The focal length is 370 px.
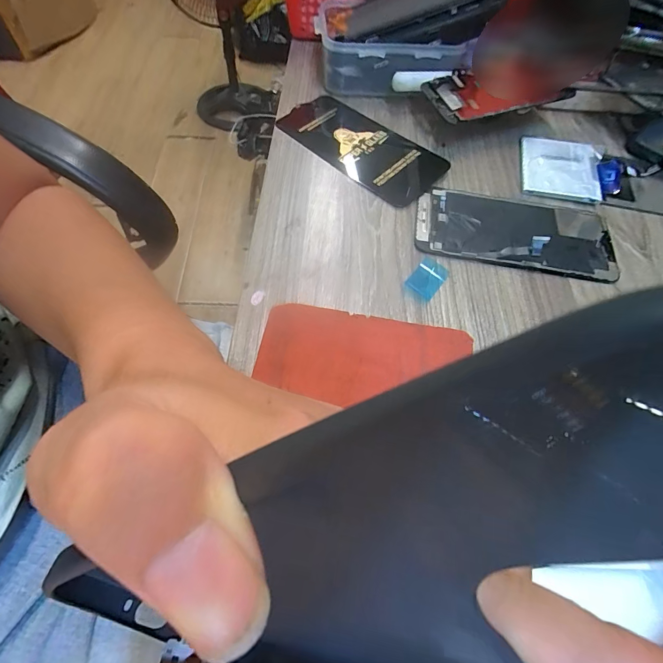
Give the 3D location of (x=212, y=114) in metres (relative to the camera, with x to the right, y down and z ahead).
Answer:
(-0.476, -0.865, 1.490)

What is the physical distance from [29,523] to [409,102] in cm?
50.4

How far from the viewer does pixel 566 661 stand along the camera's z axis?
68mm

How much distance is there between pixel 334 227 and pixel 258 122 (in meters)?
0.91

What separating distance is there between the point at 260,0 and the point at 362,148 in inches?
68.38

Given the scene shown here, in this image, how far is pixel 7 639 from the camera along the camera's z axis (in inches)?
10.57

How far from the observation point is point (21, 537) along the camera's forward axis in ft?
0.98

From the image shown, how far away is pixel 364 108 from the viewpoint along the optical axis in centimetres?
38.1

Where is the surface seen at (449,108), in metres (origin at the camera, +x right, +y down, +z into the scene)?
(0.103, -0.194, 0.325)

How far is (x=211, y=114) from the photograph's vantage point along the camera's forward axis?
4.905 feet

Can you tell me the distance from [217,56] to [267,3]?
43.7cm

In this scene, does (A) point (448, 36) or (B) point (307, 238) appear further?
(A) point (448, 36)

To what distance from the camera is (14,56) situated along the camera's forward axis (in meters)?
1.54

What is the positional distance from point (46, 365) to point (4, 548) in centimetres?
14.6

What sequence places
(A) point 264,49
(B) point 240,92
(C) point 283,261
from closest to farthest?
(C) point 283,261 < (B) point 240,92 < (A) point 264,49

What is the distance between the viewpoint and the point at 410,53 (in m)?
0.34

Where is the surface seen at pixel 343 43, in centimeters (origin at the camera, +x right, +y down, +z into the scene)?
(1.1, -25.7, 33.3)

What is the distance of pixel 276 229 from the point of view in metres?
0.29

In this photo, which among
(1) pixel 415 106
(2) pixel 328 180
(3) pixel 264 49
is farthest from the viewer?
(3) pixel 264 49

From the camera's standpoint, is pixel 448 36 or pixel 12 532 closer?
pixel 12 532

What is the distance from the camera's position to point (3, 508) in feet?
0.89

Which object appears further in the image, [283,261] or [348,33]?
[348,33]

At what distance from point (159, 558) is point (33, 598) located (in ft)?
0.86
